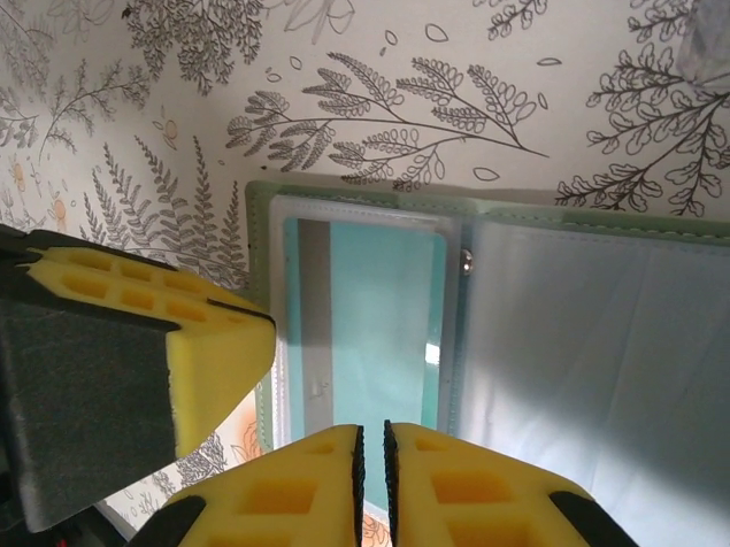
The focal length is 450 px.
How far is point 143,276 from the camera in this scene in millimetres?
131

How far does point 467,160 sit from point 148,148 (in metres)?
0.146

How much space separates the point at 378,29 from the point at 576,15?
5.0cm

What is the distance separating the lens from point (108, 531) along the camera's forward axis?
0.300m

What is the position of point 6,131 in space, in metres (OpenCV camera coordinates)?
(-0.227, -0.090, 0.283)

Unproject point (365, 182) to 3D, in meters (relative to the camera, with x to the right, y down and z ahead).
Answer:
(0.000, -0.026, 0.130)

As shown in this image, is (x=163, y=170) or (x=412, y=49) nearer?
(x=412, y=49)

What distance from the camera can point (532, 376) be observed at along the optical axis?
0.108 m

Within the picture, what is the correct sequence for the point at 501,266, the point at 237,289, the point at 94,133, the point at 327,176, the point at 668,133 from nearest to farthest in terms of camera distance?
the point at 668,133
the point at 501,266
the point at 327,176
the point at 237,289
the point at 94,133

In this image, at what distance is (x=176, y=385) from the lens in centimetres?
10.5

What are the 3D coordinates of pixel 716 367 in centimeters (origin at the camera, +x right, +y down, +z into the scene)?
(7.0, 1.9, 8.7)

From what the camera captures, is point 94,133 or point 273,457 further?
point 94,133

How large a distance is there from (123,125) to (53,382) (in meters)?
0.146

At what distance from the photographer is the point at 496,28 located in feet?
0.332

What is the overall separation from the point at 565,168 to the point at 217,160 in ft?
0.401

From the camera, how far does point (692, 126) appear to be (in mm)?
84

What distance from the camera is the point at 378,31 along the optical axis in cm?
11.9

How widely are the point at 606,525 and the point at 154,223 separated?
0.199 metres

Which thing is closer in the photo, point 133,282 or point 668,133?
point 668,133

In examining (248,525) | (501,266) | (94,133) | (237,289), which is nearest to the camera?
(248,525)

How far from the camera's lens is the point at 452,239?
111 mm

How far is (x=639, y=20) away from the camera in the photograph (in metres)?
0.086

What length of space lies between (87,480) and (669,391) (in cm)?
13.1
